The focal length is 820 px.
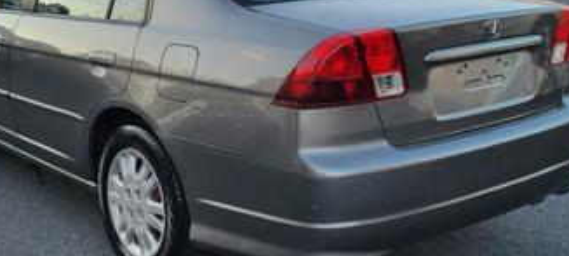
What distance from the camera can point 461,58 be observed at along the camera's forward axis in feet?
9.42

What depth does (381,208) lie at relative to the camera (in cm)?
271

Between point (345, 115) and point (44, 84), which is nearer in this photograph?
point (345, 115)

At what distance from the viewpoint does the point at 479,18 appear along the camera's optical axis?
2.93m

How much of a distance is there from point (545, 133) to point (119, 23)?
1.74 meters

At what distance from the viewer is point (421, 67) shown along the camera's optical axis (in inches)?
109

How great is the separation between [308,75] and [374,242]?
608 mm

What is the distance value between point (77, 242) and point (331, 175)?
1.67 m

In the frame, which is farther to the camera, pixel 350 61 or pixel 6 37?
pixel 6 37

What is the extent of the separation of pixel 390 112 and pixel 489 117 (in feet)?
1.55

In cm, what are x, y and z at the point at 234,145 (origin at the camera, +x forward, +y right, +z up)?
(280, -17, -6)

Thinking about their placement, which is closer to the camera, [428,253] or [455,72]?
[455,72]

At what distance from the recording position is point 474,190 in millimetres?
2924

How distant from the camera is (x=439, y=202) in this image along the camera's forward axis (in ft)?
9.29

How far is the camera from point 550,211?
13.5 feet

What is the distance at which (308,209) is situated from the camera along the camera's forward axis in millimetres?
2674

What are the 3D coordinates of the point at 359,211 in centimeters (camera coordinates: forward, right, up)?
(268, 24, -27)

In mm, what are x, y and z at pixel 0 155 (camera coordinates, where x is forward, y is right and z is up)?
(5111, -1787, -176)

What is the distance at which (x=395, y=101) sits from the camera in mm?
2728

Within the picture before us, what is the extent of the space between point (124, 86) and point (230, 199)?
704 mm

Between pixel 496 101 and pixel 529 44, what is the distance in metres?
0.28
